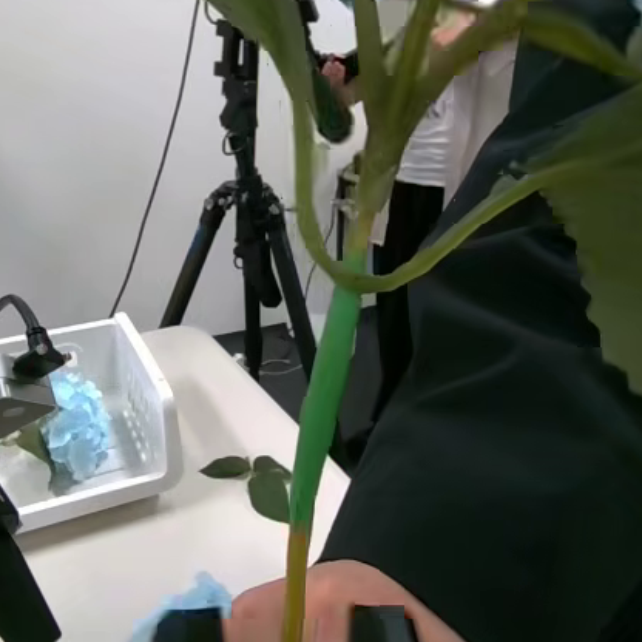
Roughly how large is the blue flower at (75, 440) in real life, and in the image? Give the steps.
Actual span: about 12.5 cm
Opposite edges: (75, 372), (75, 479)
Apparent span = 479 - 372 = 107 px
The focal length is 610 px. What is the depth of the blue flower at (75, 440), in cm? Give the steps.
Distance from the camera = focal length * actual span / apparent span = 610 * 12.5 / 107 = 71.3 cm
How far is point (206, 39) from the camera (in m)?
1.92
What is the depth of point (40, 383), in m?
0.30
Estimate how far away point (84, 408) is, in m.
0.70
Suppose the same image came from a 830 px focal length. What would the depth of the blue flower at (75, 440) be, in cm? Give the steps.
Distance from the camera = focal length * actual span / apparent span = 830 * 12.5 / 107 = 97.0 cm
